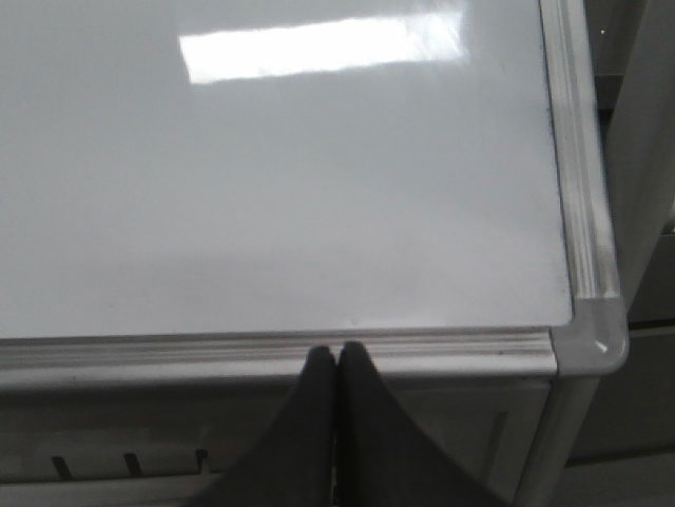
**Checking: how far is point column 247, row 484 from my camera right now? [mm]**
65 millimeters.

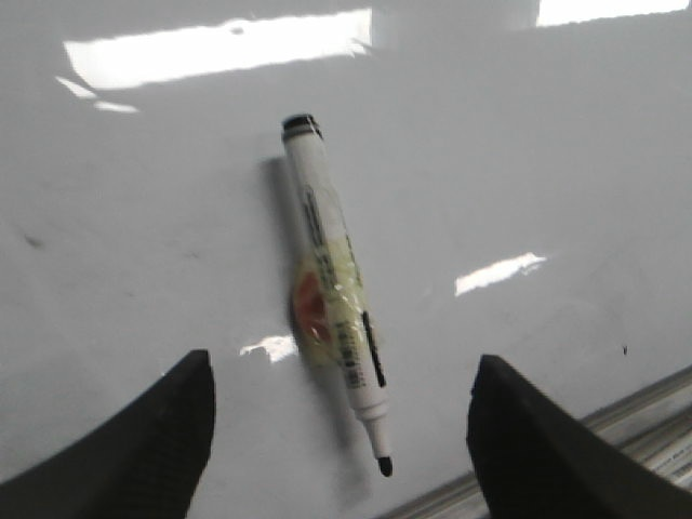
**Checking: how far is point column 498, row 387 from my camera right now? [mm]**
98 millimeters.

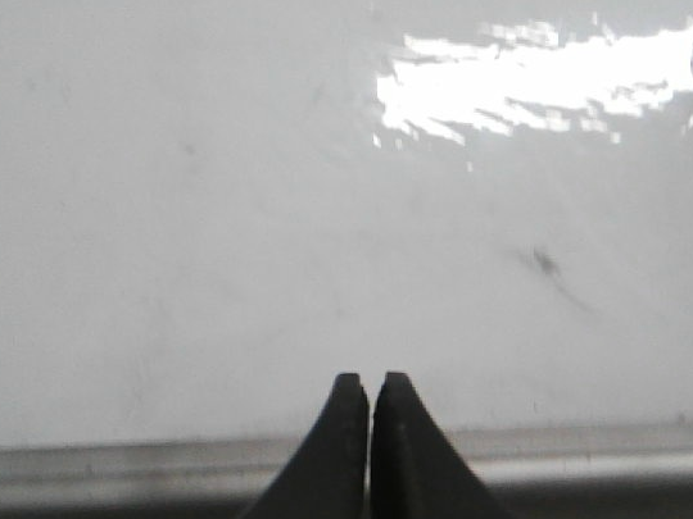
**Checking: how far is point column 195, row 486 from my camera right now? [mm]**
204 millimeters.

